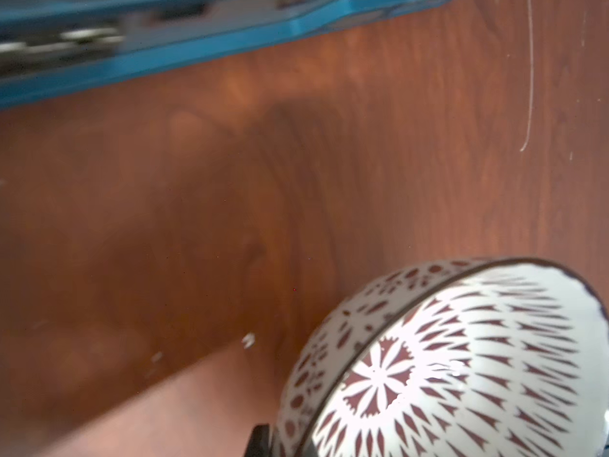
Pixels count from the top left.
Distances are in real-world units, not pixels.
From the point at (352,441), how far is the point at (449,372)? 46 millimetres
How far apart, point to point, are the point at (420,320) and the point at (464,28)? 141 millimetres
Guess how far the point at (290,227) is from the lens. 130 millimetres
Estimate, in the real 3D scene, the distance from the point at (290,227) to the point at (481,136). 134 millimetres
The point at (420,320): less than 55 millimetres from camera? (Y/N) N
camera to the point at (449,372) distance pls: 132 millimetres
